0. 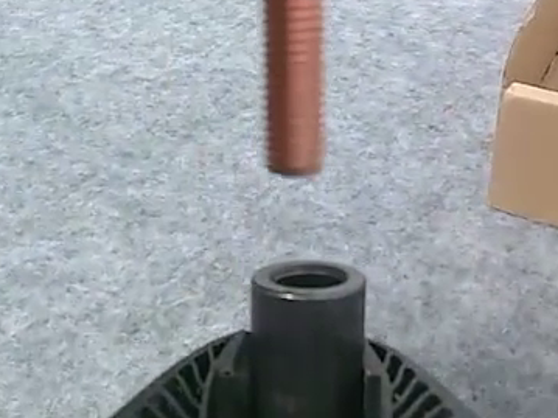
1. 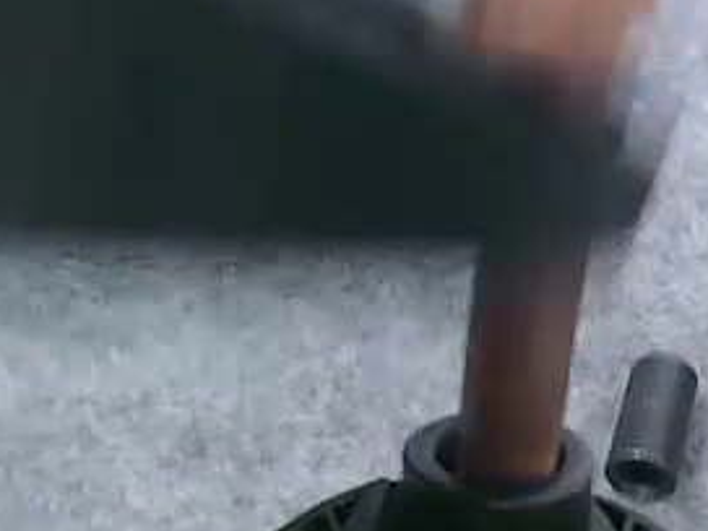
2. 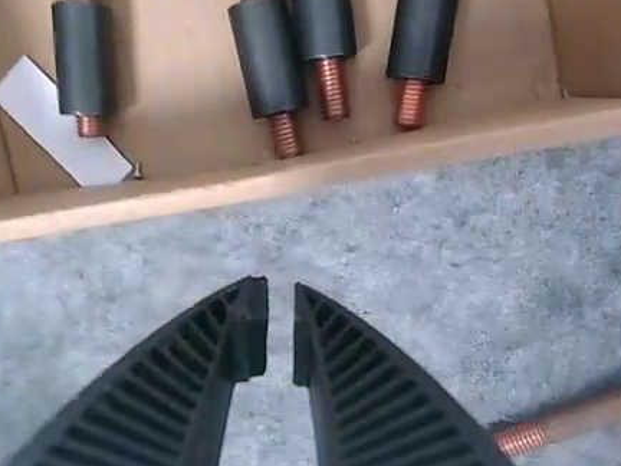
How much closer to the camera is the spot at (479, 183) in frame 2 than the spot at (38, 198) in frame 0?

14.4 cm

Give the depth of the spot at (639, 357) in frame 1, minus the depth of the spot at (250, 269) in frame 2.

9.0 cm

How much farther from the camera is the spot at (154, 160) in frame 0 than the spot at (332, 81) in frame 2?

16.5 cm

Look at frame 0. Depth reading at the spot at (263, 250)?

about 31.4 cm

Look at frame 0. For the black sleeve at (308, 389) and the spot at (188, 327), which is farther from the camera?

the spot at (188, 327)

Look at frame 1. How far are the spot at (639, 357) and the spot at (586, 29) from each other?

about 23.3 cm

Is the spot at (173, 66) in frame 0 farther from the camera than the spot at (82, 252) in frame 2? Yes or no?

yes

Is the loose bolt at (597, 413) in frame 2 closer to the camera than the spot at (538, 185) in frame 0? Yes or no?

yes

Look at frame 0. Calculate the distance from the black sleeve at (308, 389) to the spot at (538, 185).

about 20.7 cm

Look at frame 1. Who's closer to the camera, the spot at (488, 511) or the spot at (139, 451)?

the spot at (488, 511)

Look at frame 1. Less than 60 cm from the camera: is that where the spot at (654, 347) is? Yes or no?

yes

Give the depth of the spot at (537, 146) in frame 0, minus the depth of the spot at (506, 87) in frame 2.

7.7 cm

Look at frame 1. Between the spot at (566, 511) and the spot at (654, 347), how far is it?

about 21.3 cm

